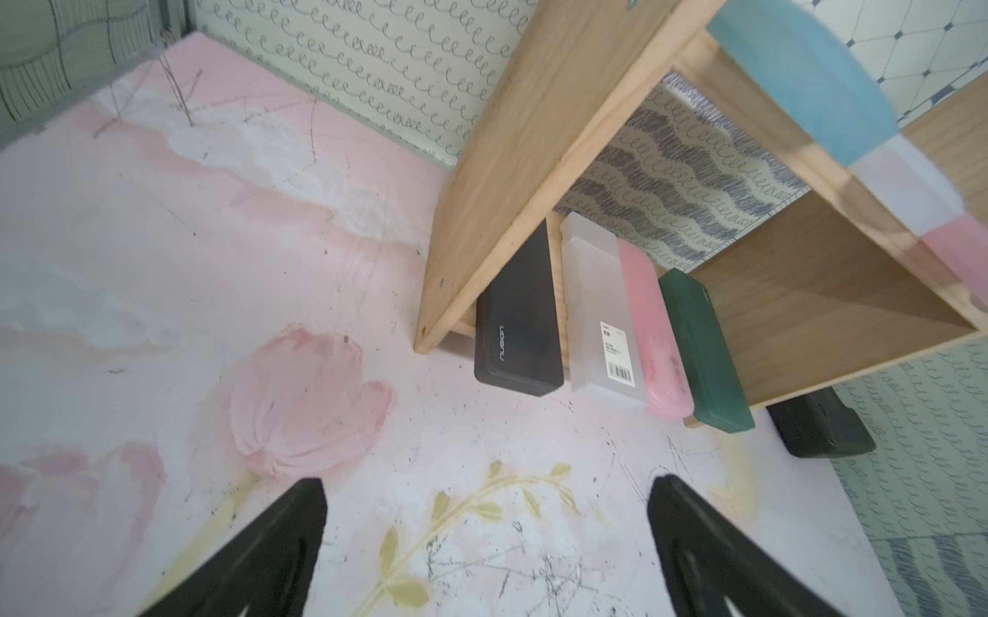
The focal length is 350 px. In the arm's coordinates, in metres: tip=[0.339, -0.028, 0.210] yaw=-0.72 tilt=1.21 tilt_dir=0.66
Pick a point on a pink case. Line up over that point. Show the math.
Pink case: at (670, 399)
Spot straight below the gripper: (352, 560)
Error right in the image ≈ 0.261 m
Error up in the image ≈ 0.127 m
Image right, in the arm's axes = (cos(yaw), sin(yaw)) = (cos(-0.72), sin(-0.72)) = (0.752, -0.659)
Image up, in the arm's axes = (-sin(yaw), cos(yaw)) = (0.659, 0.752)
Move = error right × image right + error up × image up = 0.261 × (0.752, -0.659) + 0.127 × (0.659, 0.752) = (0.280, -0.076) m
New position = tip + move = (0.339, -0.028) + (0.280, -0.076) = (0.619, -0.104) m
Length of the move = √(0.280² + (-0.076)²) = 0.290 m
Lined up to begin with (within 0.02 m)? 0.290 ≥ 0.02, so no
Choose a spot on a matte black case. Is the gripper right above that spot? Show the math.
Matte black case: at (516, 348)
Spot straight below the gripper: (352, 560)
Error right in the image ≈ 0.075 m
Error up in the image ≈ 0.121 m
Image right, in the arm's axes = (cos(yaw), sin(yaw)) = (cos(-0.72), sin(-0.72)) = (0.752, -0.659)
Image up, in the arm's axes = (-sin(yaw), cos(yaw)) = (0.659, 0.752)
Move = error right × image right + error up × image up = 0.075 × (0.752, -0.659) + 0.121 × (0.659, 0.752) = (0.136, 0.042) m
New position = tip + move = (0.339, -0.028) + (0.136, 0.042) = (0.475, 0.014) m
Length of the move = √(0.136² + 0.042²) = 0.142 m
Lined up (within 0.02 m)? 0.142 ≥ 0.02, so no
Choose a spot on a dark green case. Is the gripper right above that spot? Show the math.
Dark green case: at (722, 410)
Spot straight below the gripper: (352, 560)
Error right in the image ≈ 0.340 m
Error up in the image ≈ 0.133 m
Image right, in the arm's axes = (cos(yaw), sin(yaw)) = (cos(-0.72), sin(-0.72)) = (0.752, -0.659)
Image up, in the arm's axes = (-sin(yaw), cos(yaw)) = (0.659, 0.752)
Move = error right × image right + error up × image up = 0.340 × (0.752, -0.659) + 0.133 × (0.659, 0.752) = (0.343, -0.124) m
New position = tip + move = (0.339, -0.028) + (0.343, -0.124) = (0.682, -0.152) m
Length of the move = √(0.343² + (-0.124)²) = 0.365 m
Lined up (within 0.02 m)? 0.365 ≥ 0.02, so no
